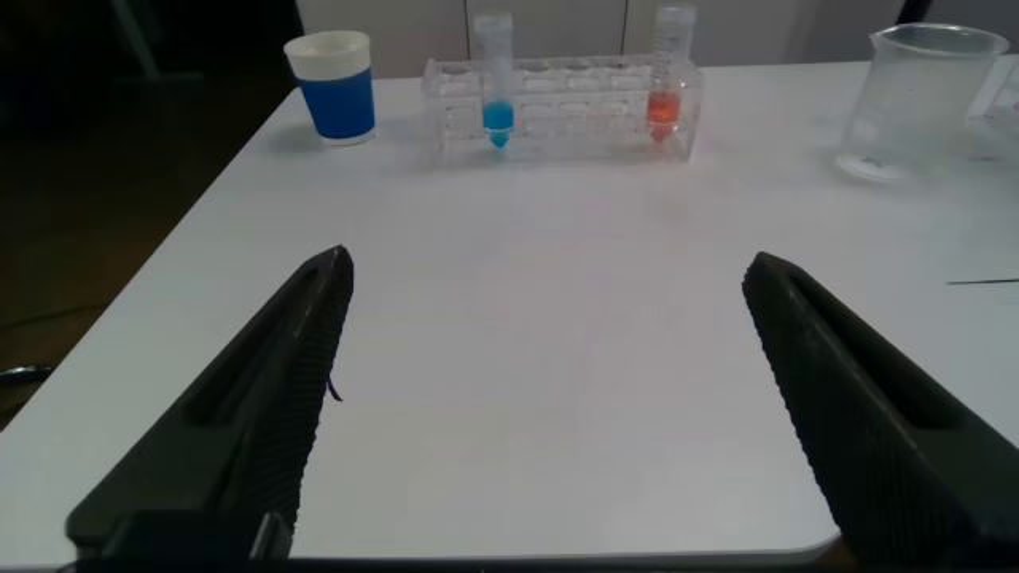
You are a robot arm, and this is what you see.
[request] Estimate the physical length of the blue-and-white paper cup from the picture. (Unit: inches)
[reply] around 4.2 inches
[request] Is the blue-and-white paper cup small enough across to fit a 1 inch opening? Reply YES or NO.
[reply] NO
